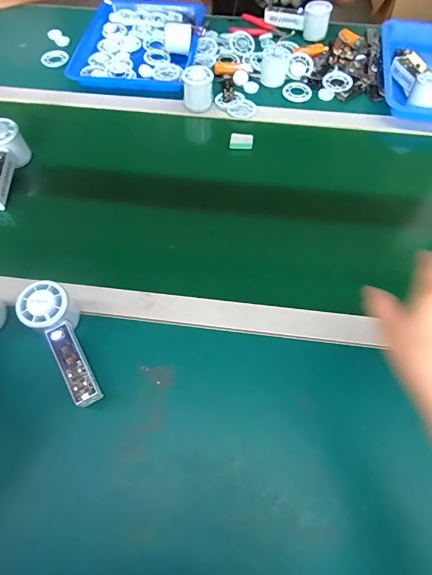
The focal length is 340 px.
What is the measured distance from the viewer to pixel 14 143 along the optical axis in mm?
563

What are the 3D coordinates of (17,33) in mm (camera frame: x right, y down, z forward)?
(-455, -583, 792)

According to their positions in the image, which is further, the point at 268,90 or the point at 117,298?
the point at 268,90

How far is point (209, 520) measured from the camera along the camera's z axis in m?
0.348

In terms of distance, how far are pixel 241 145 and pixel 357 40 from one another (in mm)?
414

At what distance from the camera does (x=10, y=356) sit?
423 mm

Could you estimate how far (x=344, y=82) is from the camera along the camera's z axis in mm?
719

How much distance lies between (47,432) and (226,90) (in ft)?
2.243

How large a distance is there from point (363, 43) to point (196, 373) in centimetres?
80.8

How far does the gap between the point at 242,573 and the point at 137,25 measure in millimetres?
1050

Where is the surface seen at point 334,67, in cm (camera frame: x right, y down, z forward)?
(24.8, -46.1, 74.0)

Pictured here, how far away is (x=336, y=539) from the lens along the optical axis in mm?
359

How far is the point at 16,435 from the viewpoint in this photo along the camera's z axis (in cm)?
39.2

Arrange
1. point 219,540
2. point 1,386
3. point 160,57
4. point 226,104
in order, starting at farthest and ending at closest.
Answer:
point 160,57, point 226,104, point 1,386, point 219,540

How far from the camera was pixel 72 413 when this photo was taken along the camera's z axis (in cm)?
40.1

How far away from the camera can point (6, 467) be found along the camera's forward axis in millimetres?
377

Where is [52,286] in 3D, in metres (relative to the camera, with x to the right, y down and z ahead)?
(-0.194, -0.001, 0.401)

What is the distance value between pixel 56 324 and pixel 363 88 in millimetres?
726

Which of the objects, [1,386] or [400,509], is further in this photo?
[1,386]

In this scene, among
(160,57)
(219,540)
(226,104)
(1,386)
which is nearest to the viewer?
(219,540)

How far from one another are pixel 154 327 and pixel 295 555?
0.970ft

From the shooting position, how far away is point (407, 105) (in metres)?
0.669

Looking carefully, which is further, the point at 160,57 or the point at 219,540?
the point at 160,57
